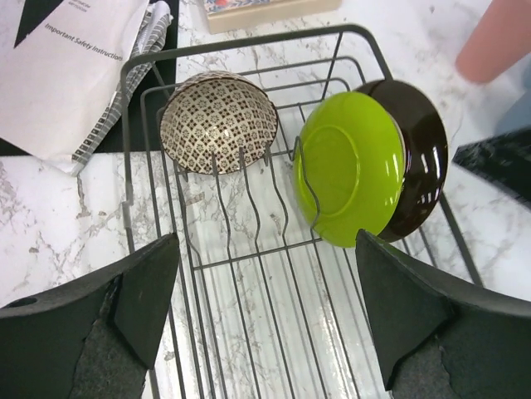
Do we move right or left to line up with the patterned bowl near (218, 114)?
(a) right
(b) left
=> b
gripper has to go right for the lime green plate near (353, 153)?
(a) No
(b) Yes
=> b
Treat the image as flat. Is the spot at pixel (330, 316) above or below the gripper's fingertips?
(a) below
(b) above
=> a
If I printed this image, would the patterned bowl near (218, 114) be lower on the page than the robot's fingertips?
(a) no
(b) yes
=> a
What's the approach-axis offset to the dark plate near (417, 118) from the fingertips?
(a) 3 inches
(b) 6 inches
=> b
